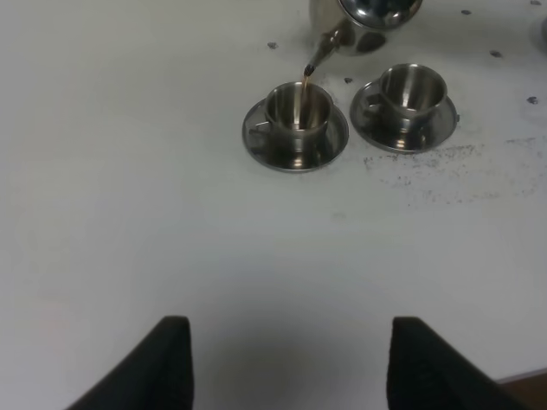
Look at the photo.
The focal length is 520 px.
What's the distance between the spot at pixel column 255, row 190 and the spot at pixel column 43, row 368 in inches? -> 6.7 inches
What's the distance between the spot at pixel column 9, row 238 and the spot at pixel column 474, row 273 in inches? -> 11.9 inches
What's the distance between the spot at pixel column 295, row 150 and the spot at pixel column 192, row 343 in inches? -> 6.0 inches
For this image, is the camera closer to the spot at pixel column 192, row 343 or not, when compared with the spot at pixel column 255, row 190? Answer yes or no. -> yes
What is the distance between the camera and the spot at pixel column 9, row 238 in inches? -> 13.9 inches
